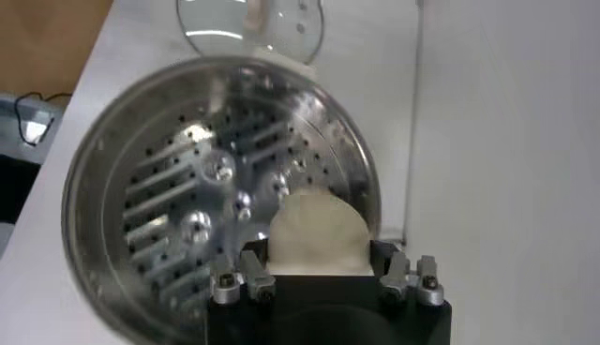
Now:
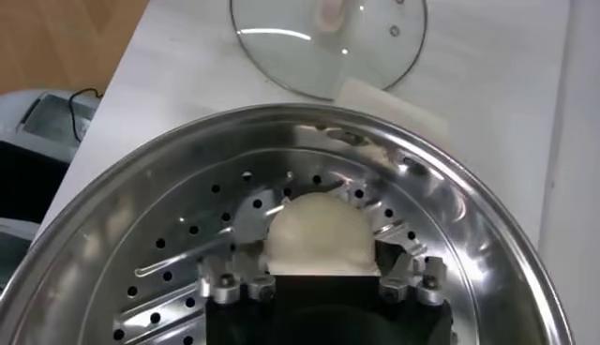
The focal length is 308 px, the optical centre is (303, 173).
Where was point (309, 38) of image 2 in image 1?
[241, 37]
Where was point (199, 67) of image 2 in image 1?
[156, 57]
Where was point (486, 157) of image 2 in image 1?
[370, 114]
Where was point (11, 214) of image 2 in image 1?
out of view
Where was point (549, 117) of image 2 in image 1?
[412, 87]
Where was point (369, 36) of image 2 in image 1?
[283, 33]
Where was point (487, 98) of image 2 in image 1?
[369, 75]
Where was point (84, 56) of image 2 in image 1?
[21, 64]
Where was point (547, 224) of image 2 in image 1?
[413, 156]
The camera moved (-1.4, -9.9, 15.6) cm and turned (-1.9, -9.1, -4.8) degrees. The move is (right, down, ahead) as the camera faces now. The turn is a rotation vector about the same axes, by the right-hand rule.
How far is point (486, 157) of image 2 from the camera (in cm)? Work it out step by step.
In image 1: (370, 114)
Lens distortion: small
With the camera's turn undone = (370, 114) rotated by (1.9, 9.1, 4.8) degrees = (430, 108)
Disparity in x = 430 - 486 = -56 px
Pixels from centre = 430 - 303 = 127 px
Depth = (focal length × move right - pixels from centre × move ahead) / disparity = (308 × (-1.4) - 127 × 15.6) / (-56) = (-431.2 - 1981.2) / (-56) = -2412.4 / (-56) = 43.1 cm
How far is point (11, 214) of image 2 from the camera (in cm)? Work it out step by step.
In image 1: out of view, so can't triangulate
Depth ≈ 73.3 cm
